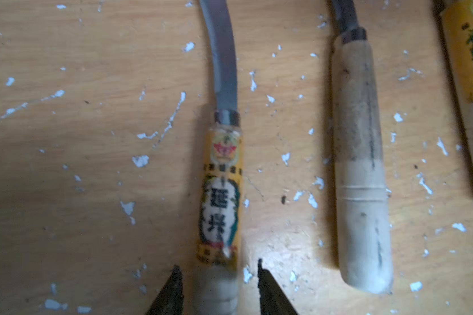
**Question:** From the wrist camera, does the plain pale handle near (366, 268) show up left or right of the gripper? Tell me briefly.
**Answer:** Right, no doubt.

